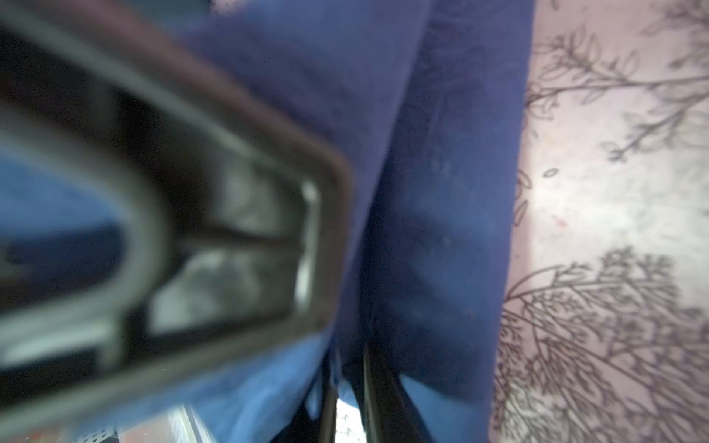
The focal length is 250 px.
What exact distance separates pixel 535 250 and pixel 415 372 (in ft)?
0.164

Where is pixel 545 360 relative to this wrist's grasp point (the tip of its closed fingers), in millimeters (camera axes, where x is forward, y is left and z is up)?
(-28, -53, 14)

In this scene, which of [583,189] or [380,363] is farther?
[380,363]

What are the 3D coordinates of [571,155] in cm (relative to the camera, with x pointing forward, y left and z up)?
(6.2, -5.5, 1.4)

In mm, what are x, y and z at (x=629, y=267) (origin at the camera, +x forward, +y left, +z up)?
(56, -63, -11)

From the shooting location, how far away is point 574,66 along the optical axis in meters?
0.061

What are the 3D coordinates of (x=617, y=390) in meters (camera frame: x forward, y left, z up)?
(0.058, -0.062, -0.038)

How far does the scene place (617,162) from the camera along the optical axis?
0.057 m

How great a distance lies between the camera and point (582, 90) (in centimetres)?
6.0

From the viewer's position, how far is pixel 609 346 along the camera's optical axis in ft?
0.192

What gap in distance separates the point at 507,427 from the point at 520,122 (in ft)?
0.267

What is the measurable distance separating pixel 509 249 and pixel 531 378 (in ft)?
0.112

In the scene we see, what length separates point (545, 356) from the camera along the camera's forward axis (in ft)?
0.218

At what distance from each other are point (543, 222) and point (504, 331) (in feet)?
0.099

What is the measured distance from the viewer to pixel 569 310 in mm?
63

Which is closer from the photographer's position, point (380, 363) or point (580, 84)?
point (580, 84)

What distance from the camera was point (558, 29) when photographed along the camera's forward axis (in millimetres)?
63

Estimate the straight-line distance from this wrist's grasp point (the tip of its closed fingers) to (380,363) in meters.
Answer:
0.018

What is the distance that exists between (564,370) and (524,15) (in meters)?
0.088

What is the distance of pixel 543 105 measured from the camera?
6.5 cm

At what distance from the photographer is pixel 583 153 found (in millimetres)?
61
